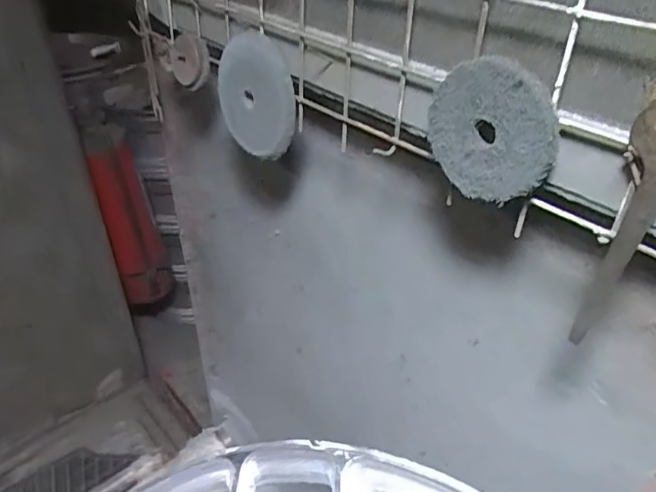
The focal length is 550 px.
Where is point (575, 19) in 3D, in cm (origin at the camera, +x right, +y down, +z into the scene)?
(12.6, -11.6, 27.9)

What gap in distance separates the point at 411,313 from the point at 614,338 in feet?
0.67

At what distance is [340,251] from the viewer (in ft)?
1.93

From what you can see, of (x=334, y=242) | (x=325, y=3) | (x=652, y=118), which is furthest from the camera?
(x=334, y=242)

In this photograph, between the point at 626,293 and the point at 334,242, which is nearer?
the point at 626,293

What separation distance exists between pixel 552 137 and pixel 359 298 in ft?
1.07

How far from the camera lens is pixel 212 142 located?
2.134ft

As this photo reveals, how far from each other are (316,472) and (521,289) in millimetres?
231

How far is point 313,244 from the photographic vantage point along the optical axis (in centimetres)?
62.3

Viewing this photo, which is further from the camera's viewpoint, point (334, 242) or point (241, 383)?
point (241, 383)

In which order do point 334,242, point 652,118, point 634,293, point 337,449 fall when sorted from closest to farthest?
point 652,118, point 337,449, point 634,293, point 334,242

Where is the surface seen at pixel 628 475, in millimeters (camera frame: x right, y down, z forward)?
(235, 180, 428)

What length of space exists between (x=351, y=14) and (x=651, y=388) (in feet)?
1.12

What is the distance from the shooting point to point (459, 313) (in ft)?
1.68

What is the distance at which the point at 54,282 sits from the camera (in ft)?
4.24

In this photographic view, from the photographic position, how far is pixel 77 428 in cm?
140.1

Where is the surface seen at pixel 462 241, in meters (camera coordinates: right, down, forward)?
(0.117, -0.004, 0.477)

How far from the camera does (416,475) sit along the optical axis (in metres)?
0.28

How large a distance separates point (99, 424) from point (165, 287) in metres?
0.39

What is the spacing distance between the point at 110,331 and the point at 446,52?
4.219 feet

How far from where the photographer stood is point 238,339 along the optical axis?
2.884 ft

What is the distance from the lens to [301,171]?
1.899 feet

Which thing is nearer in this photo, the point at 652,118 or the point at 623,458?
the point at 652,118
